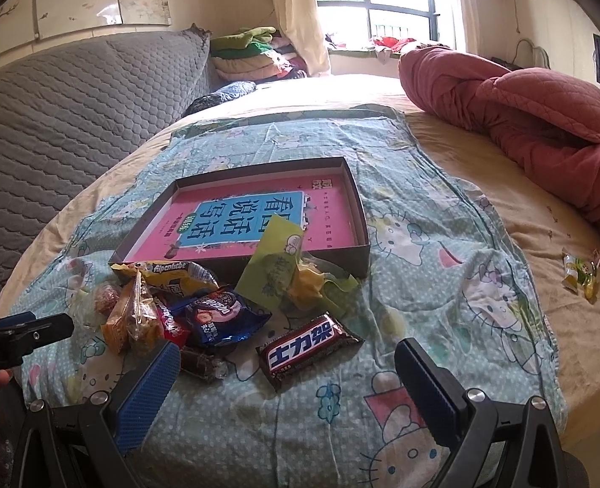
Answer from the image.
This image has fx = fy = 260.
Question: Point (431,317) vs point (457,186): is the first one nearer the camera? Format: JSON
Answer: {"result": true}

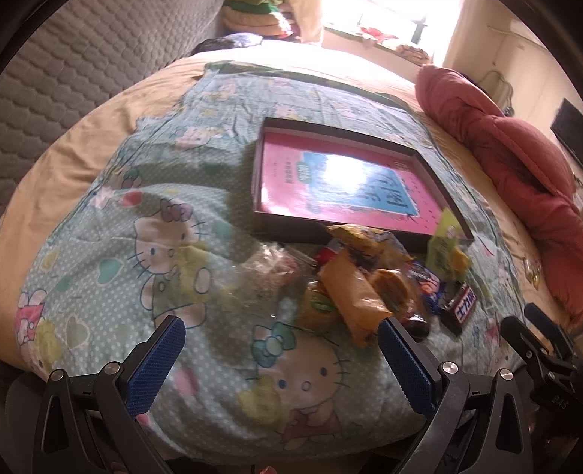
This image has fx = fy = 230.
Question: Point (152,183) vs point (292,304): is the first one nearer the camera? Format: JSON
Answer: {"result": false}

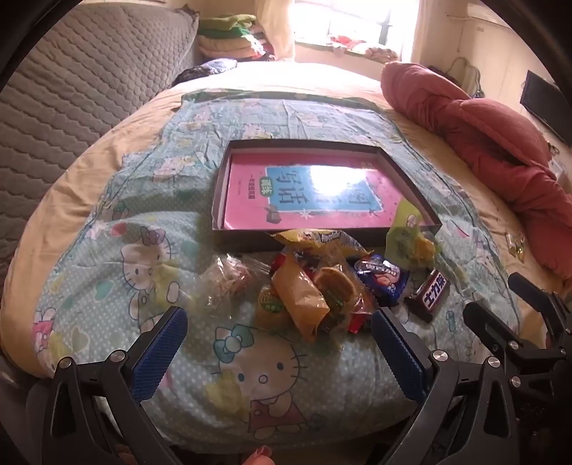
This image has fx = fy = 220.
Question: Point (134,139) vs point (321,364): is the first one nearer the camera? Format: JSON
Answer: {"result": false}

